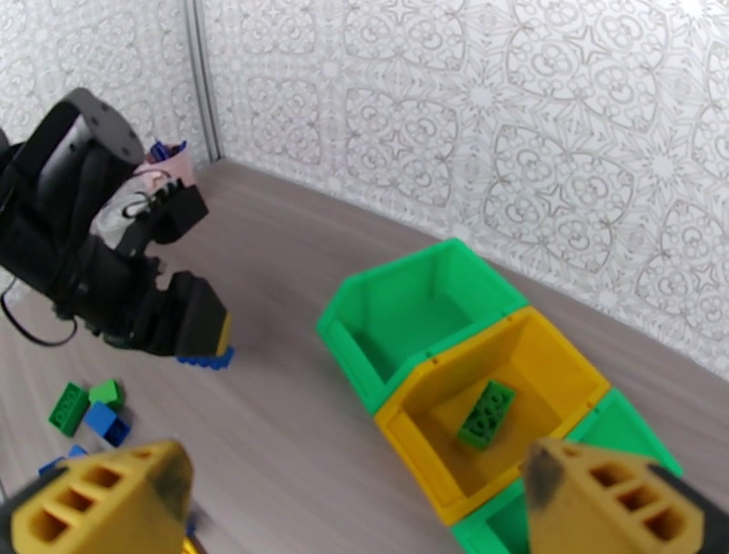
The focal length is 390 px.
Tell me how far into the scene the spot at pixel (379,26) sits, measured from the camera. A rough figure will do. The picture puts the spot at pixel (379,26) at a depth of 0.43m.
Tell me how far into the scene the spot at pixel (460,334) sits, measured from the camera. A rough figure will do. The picture puts the spot at pixel (460,334) at a depth of 0.32m.
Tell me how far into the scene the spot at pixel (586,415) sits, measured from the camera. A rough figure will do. The picture puts the spot at pixel (586,415) at a depth of 0.26m.
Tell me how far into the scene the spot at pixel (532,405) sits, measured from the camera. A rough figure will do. The picture puts the spot at pixel (532,405) at a depth of 0.35m.
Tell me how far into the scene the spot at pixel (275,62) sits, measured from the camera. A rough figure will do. The picture puts the spot at pixel (275,62) at a depth of 0.58m.
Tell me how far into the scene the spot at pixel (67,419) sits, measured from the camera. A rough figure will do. The picture puts the spot at pixel (67,419) at a depth of 0.30m.
